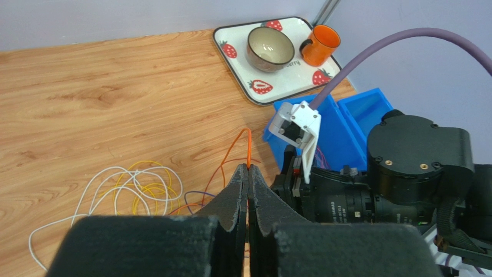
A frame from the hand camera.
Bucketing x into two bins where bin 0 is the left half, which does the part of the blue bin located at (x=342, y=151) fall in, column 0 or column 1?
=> column 1
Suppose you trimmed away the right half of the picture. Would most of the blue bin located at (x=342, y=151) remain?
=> no
